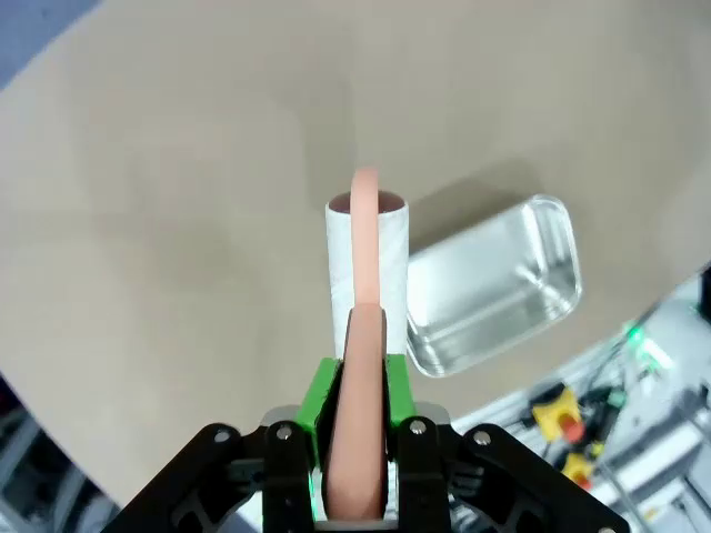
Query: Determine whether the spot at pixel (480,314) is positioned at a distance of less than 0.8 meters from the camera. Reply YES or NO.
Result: YES
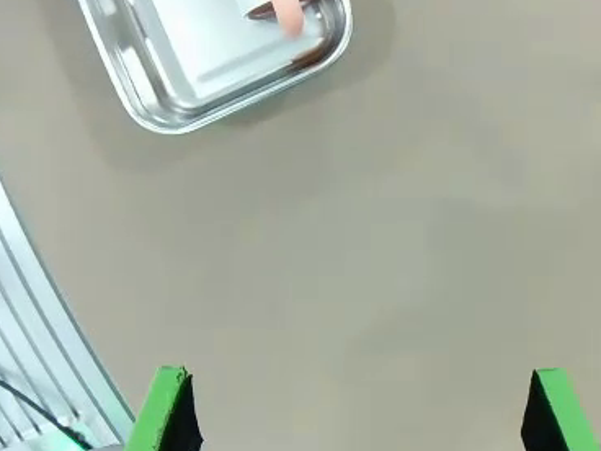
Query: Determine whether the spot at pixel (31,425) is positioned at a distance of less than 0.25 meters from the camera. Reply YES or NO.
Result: NO
